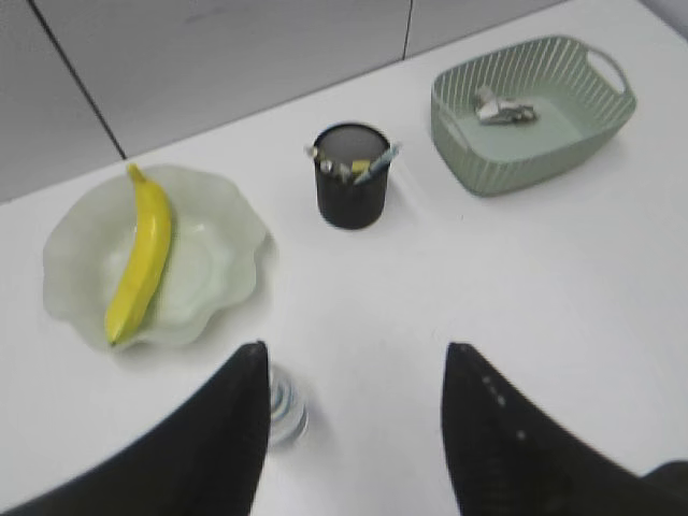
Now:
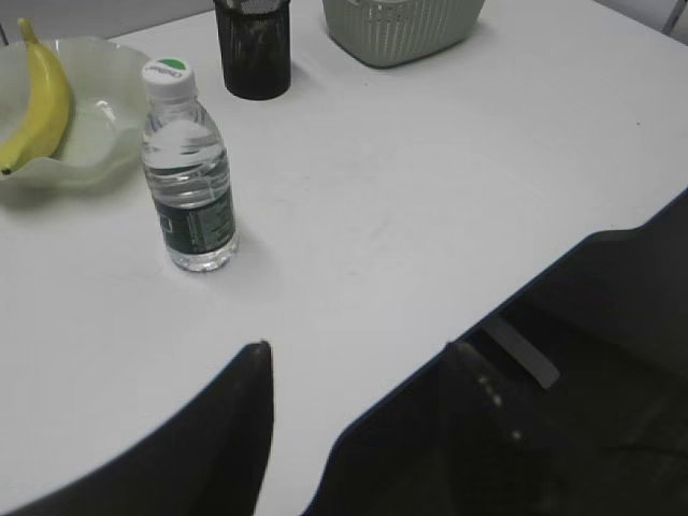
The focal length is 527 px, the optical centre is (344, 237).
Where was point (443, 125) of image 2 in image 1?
[537, 288]
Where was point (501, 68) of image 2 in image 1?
[622, 204]
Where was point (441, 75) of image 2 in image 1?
[549, 210]
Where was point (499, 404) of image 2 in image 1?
on the gripper
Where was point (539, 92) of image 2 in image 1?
[657, 249]
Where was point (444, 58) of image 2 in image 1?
[558, 182]
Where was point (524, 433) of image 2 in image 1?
on the gripper
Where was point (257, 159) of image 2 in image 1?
[338, 315]
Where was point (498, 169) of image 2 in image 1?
[584, 363]
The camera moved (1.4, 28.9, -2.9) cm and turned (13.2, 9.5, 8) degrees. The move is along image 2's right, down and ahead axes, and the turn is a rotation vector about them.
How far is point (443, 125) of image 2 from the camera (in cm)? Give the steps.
Match in image 1: (537, 288)
Lens distortion: small
Corrected for the turn = (537, 288) rotated by (-13.2, -9.5, -8) degrees = (462, 388)
Disparity in y = 388 - 125 = 263 px
Pixels from centre = 388 - 237 = 151 px
Depth = (focal length * move down - pixels from centre * move ahead) / disparity = (527 * 28.9 - 151 * (-2.9)) / 263 = (15230.3 - (-437.9)) / 263 = 15668.2 / 263 = 59.6 cm
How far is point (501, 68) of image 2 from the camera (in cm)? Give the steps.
Match in image 1: (622, 204)
Lens distortion: small
Corrected for the turn = (622, 204) rotated by (-13.2, -9.5, -8) degrees = (521, 294)
Disparity in y = 294 - 68 = 226 px
Pixels from centre = 294 - 237 = 57 px
Depth = (focal length * move down - pixels from centre * move ahead) / disparity = (527 * 28.9 - 57 * (-2.9)) / 226 = (15230.3 - (-165.3)) / 226 = 15395.6 / 226 = 68.1 cm
